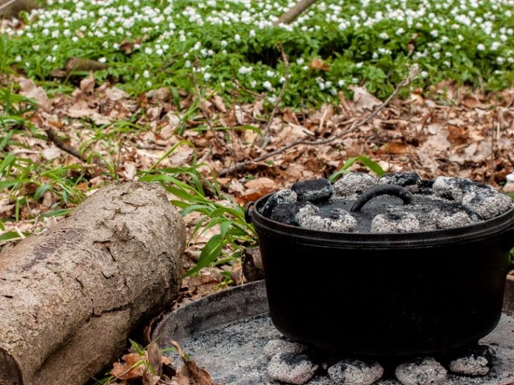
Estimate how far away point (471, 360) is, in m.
3.123
